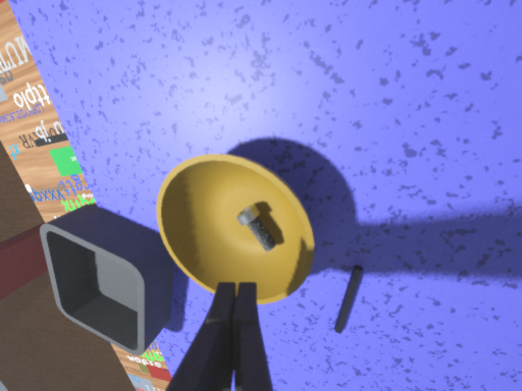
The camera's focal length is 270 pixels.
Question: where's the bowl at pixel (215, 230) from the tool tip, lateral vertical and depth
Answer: 1.8 cm to the left; 1.4 cm up; 5.8 cm forward

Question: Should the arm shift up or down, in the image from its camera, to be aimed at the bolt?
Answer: up

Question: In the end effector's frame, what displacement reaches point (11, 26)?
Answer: 14.4 cm to the left; 13.6 cm up; 8.4 cm forward

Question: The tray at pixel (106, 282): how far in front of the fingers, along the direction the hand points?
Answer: 11.6 cm

